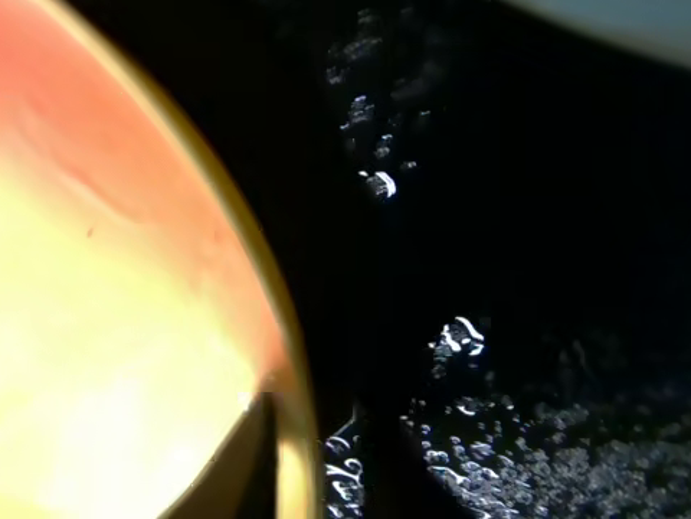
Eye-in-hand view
In camera coordinates, the point at 55,240 has a depth of 3.8in.
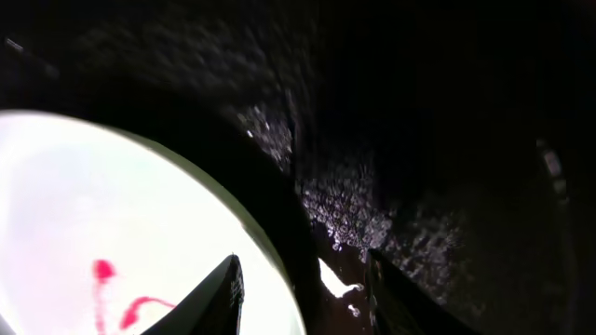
In camera coordinates, the plate at 112,205 has a depth of 5.1in.
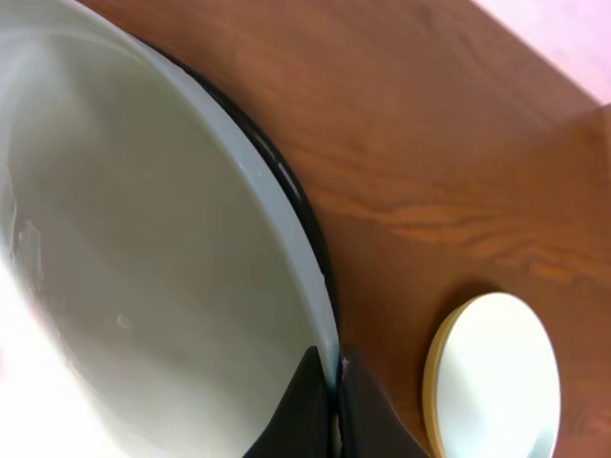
In camera coordinates, the point at 563,153 has a depth of 23.4in.
